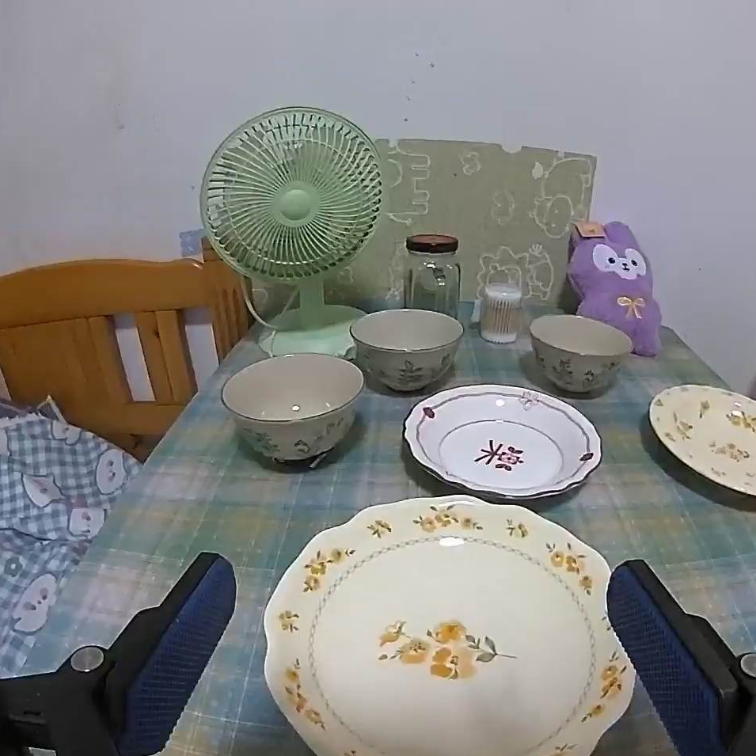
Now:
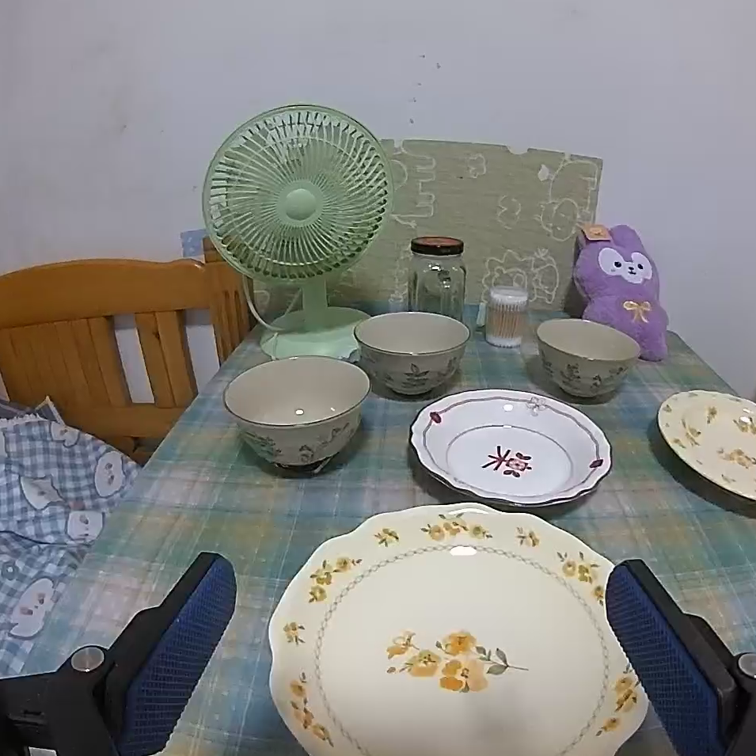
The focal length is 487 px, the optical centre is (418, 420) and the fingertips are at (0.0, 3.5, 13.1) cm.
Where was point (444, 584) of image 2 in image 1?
[435, 574]
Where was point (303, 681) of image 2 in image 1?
[297, 667]
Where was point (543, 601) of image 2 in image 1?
[531, 590]
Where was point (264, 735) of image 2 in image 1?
[259, 720]
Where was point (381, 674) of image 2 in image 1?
[373, 661]
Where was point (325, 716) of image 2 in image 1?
[318, 701]
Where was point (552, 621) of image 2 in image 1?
[541, 610]
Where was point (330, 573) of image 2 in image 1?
[324, 563]
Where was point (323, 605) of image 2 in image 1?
[317, 594]
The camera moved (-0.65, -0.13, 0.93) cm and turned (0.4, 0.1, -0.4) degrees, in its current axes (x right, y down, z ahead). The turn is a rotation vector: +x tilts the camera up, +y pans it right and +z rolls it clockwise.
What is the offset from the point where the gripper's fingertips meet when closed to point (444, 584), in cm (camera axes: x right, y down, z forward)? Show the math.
Match in image 1: (435, 574)
Lens distortion: small
With the camera's turn undone = (435, 574) rotated by (-0.4, -0.1, 0.4) degrees = (433, 578)
Parallax in x = 433 − 444 = -11 px
Pixels from centre = 433 − 418 = 15 px
Depth = (focal length × move right − pixels from centre × move ahead) ÷ parallax = (487 × (-0.65) − 15 × 0.93) ÷ (-11) = (-316.55 − 13.95) ÷ (-11) = -330.5 ÷ (-11) = 30.0 cm
Right of the camera ≈ 1.7 cm
Down from the camera ≈ 10.5 cm
Offset = (right, down, depth) − fingertips = (1.7, 10.5, 30.0) − (0.0, 3.5, 13.1) = (1.7, 7.0, 16.9) cm
Between the fingers? no
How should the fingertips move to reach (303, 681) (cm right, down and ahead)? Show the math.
Match in image 1: (297, 667)
Lens distortion: too large to triangulate
Depth by eye ≈ 22.6 cm
Right of the camera ≈ -6.0 cm
Down from the camera ≈ 13.7 cm
Offset = (right, down, depth) − fingertips = (-6.0, 13.7, 22.6) − (0.0, 3.5, 13.1) = (-6.0, 10.2, 9.5) cm
Between the fingers? no
